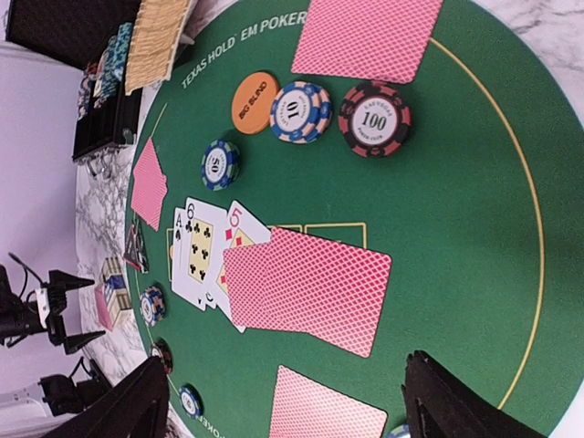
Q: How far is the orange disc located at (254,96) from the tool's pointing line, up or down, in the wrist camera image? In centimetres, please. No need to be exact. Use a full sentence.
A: The vertical component of the orange disc located at (254,96)'s offset from the gripper axis, in the wrist image, is 7 cm up.
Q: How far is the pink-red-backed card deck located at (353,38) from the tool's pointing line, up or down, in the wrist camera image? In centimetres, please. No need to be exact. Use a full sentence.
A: The vertical component of the pink-red-backed card deck located at (353,38)'s offset from the gripper axis, in the wrist image, is 11 cm up.
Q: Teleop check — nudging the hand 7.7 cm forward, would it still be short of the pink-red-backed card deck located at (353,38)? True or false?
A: true
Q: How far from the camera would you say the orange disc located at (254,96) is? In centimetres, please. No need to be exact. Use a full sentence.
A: The depth of the orange disc located at (254,96) is 23 cm.
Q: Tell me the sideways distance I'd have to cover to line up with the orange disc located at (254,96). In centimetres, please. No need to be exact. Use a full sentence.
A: To be in line with the orange disc located at (254,96), the fingertips should slide 2 cm to the left.
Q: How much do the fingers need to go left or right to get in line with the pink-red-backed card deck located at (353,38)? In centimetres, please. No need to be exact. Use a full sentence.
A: In the left-right direction, the pink-red-backed card deck located at (353,38) is displaced from the claw by 4 cm to the right.
